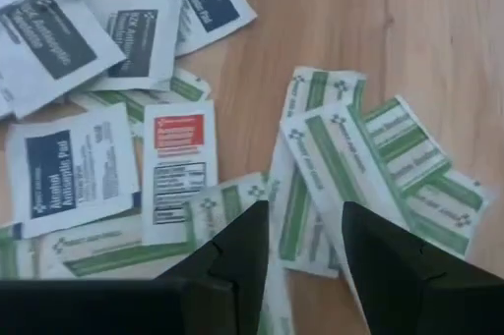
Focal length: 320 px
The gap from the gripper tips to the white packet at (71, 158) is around ten centimetres.
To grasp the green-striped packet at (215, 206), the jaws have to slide left.
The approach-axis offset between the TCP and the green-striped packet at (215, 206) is two centimetres.
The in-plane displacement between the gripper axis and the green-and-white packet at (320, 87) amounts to one centimetre right and three centimetres up.
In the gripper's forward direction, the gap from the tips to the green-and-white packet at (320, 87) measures five centimetres.
